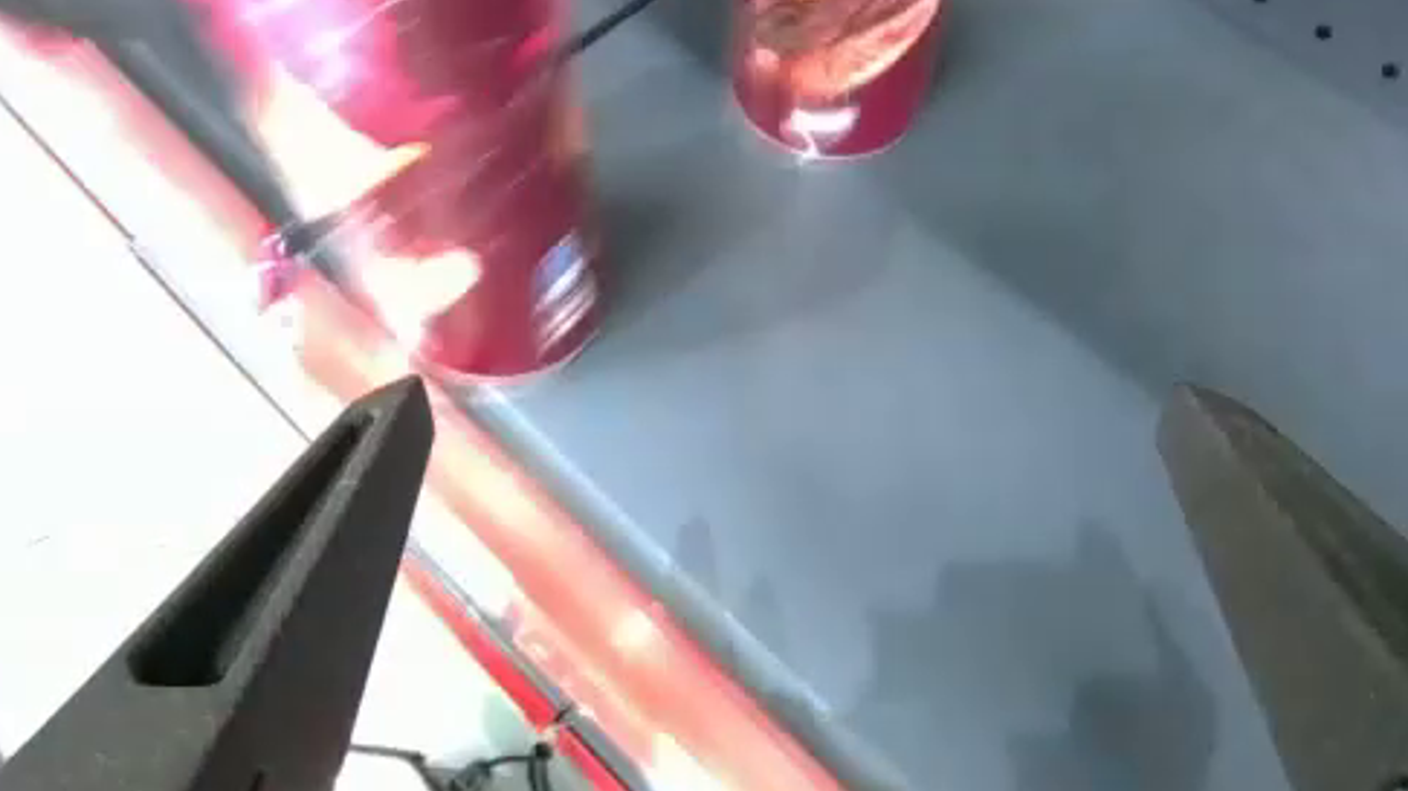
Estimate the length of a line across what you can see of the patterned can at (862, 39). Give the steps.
True size: about 5.7 cm
Edge pixels: (737, 39), (934, 39)
Apparent size = 934 - 737 = 197 px
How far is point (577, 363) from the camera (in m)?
0.273
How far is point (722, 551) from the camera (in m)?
0.250
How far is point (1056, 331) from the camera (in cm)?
28.2
